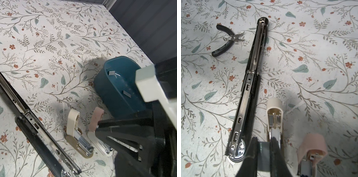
Looking at this photo, what's the depth of the blue tray located at (115, 97) (centimetres)? Answer: 40.8 cm
What depth would a depth sensor at the camera report for the spot at (147, 23) (centimetres)? Answer: 80.9 cm
What is the depth value of the spot at (65, 76) (centimetres)? Answer: 41.5 cm
what is distance of the spot at (161, 111) to the camera
In centimetres, please. Answer: 24.2 cm
distance the spot at (39, 175) and the blue tray located at (115, 97)
In centimetres, please. Answer: 24.1 cm
What's the length of the vector from the spot at (65, 76) to the spot at (25, 38) (centimetres)? Answer: 15.7 cm
How far off is the spot at (25, 38) from whoever took this picture (centimetres)? Answer: 39.2 cm
